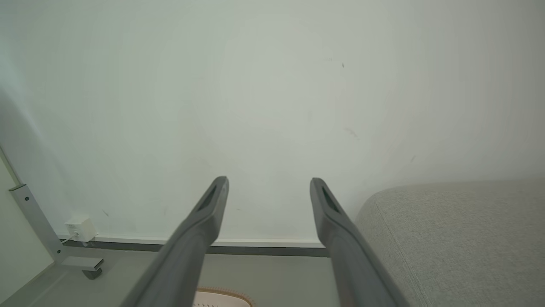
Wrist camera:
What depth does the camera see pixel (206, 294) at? 49.8 cm
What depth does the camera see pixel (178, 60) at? 53.3 cm
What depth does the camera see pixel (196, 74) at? 54.1 cm
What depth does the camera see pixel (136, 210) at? 77.0 cm
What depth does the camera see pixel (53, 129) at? 68.1 cm
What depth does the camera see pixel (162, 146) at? 64.2 cm
